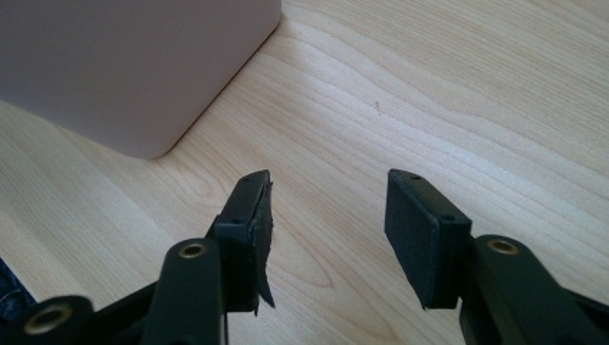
Where along the depth axis is the surface at column 333, row 39, counting from the camera? In inches, please.
approx. 8.2 inches

So how far away from us is the surface at column 504, row 16 in this picture? In inches, please.
approx. 7.7 inches

What is the depth value of the surface at column 336, row 315? In inches, please.
approx. 6.4 inches

